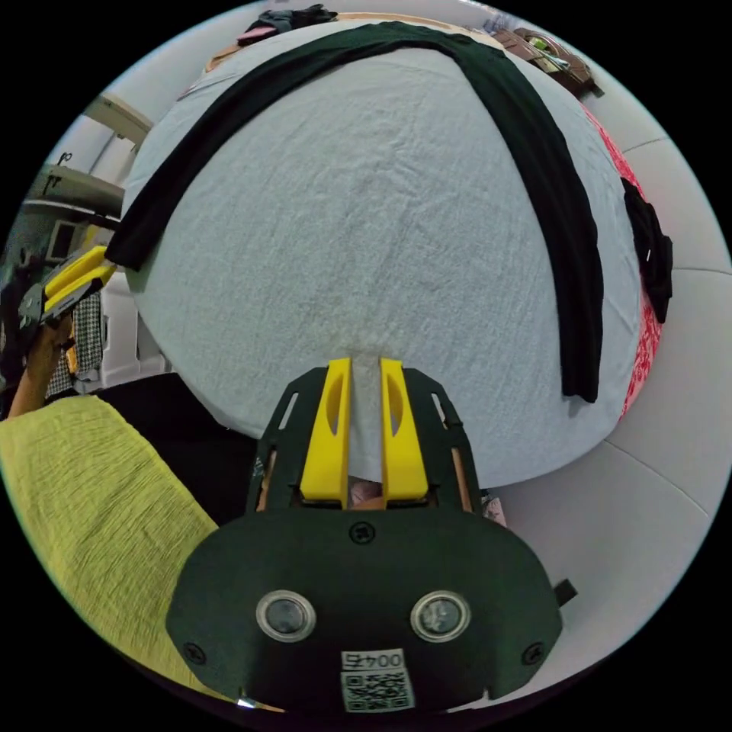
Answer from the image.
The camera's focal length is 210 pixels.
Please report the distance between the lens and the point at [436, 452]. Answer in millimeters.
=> Roughly 70 mm from the viewpoint.
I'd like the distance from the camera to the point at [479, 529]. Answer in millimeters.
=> I'd say 43 mm.
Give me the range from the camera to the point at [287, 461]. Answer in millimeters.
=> Approximately 67 mm.
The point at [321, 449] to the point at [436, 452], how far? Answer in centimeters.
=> Approximately 4.1 cm.
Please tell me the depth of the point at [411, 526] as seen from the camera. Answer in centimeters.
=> It's 4.5 cm away.
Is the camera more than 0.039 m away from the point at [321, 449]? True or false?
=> True
